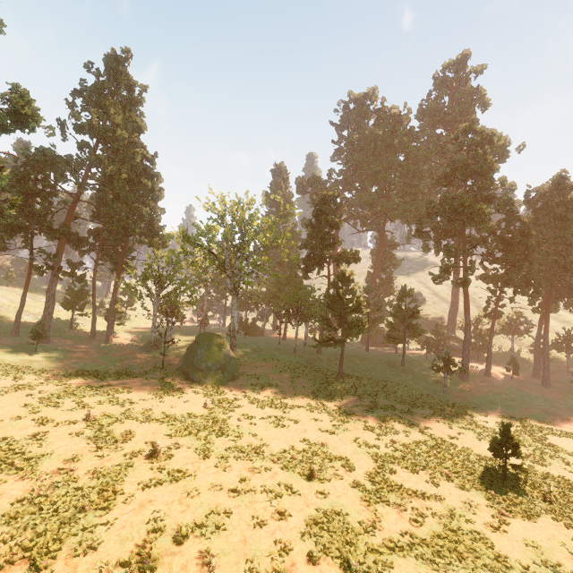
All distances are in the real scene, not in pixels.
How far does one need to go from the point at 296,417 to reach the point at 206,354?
1406 centimetres

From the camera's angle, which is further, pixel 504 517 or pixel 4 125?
pixel 4 125

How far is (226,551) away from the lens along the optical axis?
10.7 meters

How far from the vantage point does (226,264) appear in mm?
39562

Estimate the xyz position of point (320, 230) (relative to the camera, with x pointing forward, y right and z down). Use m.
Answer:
(39.97, 4.81, -7.81)

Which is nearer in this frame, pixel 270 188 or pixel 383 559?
pixel 383 559

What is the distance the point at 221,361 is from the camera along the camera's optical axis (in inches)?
1324

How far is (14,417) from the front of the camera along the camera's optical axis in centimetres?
1812

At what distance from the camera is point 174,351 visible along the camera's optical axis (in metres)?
40.2

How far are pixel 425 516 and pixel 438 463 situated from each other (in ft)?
20.2

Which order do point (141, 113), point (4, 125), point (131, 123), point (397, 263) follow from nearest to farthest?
point (4, 125)
point (131, 123)
point (141, 113)
point (397, 263)

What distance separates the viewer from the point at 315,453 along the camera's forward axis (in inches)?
759

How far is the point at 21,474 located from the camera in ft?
43.7

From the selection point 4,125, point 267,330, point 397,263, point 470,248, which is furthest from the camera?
point 267,330

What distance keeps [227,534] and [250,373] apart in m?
23.8

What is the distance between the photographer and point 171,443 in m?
17.7

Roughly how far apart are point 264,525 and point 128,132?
49.7 metres

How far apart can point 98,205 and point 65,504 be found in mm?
43013

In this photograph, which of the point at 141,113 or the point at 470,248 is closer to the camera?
the point at 470,248

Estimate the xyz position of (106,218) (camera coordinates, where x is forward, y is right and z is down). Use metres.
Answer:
(44.00, -27.71, -10.52)

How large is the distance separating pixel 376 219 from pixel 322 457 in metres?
47.2

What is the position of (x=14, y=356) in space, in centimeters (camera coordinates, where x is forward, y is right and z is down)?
(3073, -2915, 754)

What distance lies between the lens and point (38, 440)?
1616 centimetres
